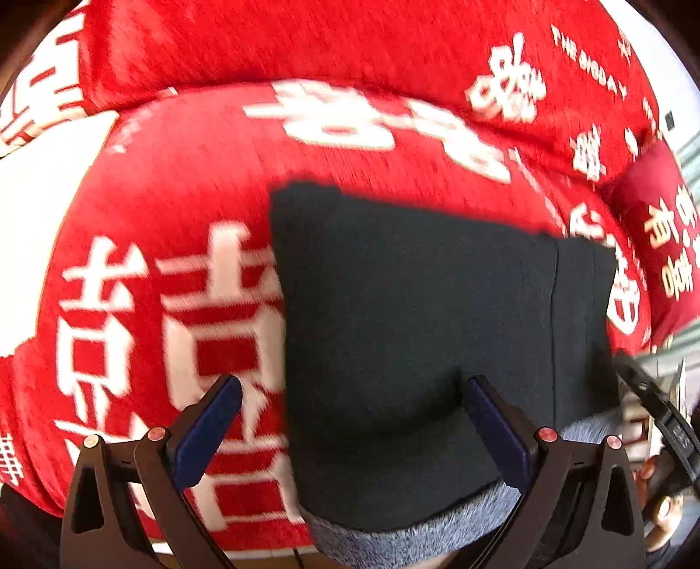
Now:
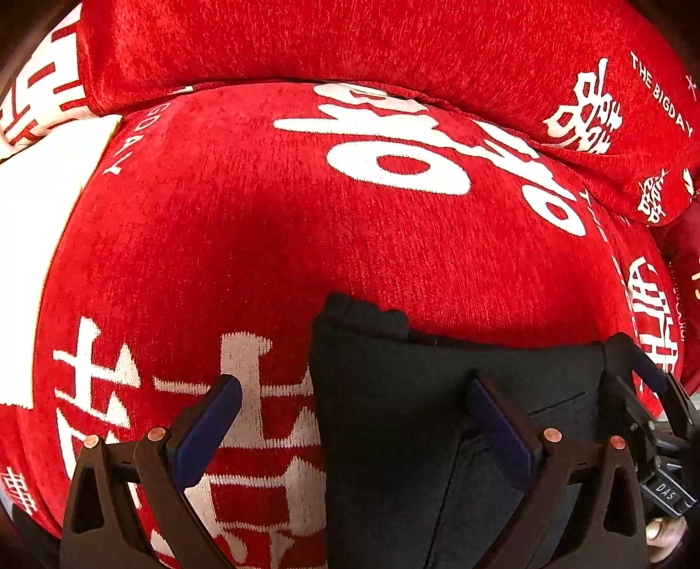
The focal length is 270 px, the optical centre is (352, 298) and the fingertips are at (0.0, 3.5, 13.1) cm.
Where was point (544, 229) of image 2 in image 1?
[469, 176]
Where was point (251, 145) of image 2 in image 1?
[228, 124]
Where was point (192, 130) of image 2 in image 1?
[181, 117]
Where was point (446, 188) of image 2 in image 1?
[376, 145]
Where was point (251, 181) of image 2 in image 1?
[230, 145]
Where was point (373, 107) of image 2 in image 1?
[320, 96]
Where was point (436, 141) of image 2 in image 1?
[370, 116]
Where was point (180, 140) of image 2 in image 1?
[172, 124]
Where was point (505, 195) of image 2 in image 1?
[428, 149]
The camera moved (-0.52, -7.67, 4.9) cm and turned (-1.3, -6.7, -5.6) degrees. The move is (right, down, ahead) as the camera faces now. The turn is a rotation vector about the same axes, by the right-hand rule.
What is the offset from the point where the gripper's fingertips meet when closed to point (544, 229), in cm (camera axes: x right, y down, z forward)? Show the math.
Same point in image 1: (469, 176)
Lens distortion: too large to triangulate
Depth by eye ≈ 20.6 cm
Right of the camera ≈ 18.6 cm
Down from the camera ≈ -6.7 cm
From the fingertips = (right, down, depth) - fingertips = (18.6, -6.7, 20.6) - (0.0, 3.5, 13.1) = (18.6, -10.2, 7.5) cm
Between the fingers? no
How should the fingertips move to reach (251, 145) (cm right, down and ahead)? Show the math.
Same point in image 1: (228, 124)
Lens distortion: too large to triangulate
Depth by eye ≈ 17.5 cm
Right of the camera ≈ -7.8 cm
Down from the camera ≈ -12.0 cm
From the fingertips = (right, down, depth) - fingertips = (-7.8, -12.0, 17.5) - (0.0, 3.5, 13.1) = (-7.8, -15.5, 4.4) cm
Between the fingers? no
